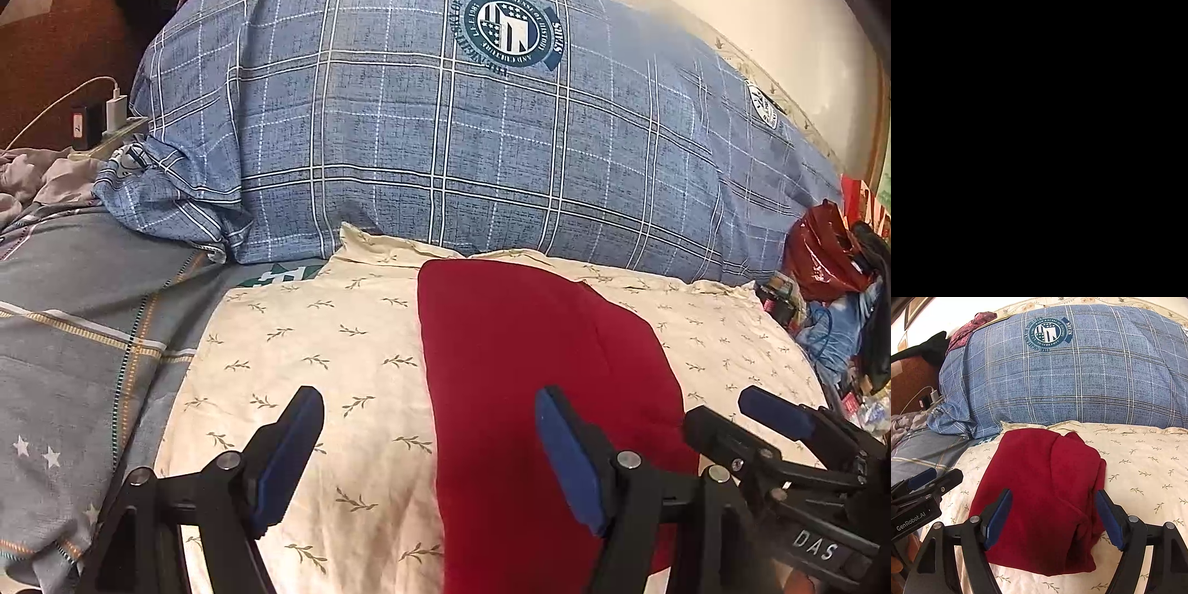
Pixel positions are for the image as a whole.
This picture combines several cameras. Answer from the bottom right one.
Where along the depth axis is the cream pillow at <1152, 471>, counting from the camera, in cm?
21.1 cm
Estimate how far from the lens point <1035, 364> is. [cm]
38.0 cm
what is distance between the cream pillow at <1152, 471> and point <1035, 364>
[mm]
418 mm
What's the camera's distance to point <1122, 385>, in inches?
12.8 in
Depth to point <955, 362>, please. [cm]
43.2 cm
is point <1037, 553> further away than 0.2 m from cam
no
